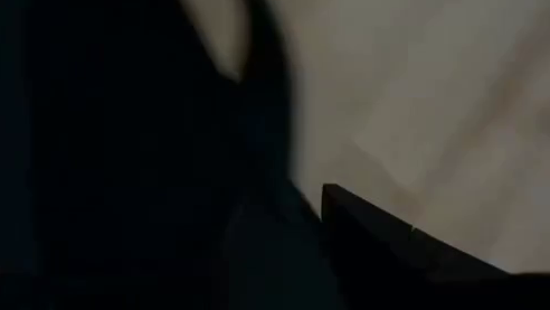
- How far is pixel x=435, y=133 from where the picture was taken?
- 0.170 metres.
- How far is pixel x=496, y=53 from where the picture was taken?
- 0.182 metres.
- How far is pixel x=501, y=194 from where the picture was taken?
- 0.183 metres.
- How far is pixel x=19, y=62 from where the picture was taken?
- 0.114 metres.
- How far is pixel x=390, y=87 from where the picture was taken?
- 0.162 metres.
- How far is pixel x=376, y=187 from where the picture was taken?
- 0.160 metres.
